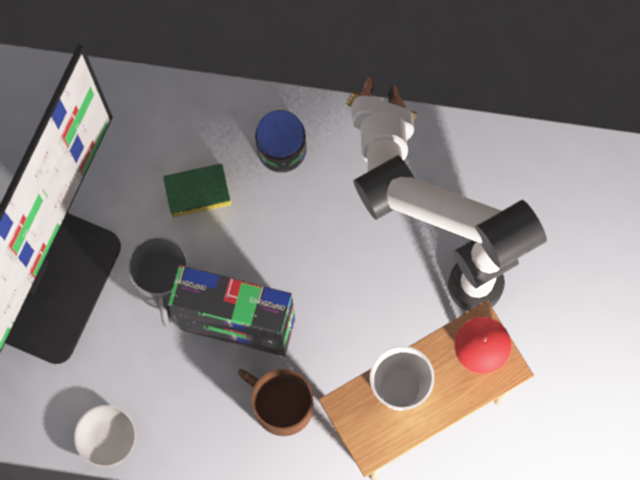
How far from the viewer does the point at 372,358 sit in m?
2.649

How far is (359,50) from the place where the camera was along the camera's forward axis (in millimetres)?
3641

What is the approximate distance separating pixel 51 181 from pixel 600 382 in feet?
2.833

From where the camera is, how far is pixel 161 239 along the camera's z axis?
2594 mm

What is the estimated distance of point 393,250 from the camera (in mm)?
2687

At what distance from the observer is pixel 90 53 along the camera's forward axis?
11.961 feet

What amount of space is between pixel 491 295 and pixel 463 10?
1.169 m

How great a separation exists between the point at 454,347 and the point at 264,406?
0.377 m

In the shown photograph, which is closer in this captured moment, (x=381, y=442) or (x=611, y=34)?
(x=381, y=442)

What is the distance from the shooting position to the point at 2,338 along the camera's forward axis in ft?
8.367

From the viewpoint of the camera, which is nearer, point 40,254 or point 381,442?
point 381,442

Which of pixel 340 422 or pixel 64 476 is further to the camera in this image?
pixel 64 476

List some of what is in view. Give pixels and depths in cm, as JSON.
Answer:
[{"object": "cup", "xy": [402, 377], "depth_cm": 240.5}, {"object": "mug", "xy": [156, 271], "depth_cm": 267.8}]

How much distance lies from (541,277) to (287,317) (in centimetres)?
42.5

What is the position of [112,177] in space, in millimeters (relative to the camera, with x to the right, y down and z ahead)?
(-319, -96, 2717)

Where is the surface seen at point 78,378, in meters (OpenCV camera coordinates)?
(-0.362, 0.207, 2.646)

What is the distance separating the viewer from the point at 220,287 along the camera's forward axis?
8.098ft

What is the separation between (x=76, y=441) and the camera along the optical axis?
2.598m
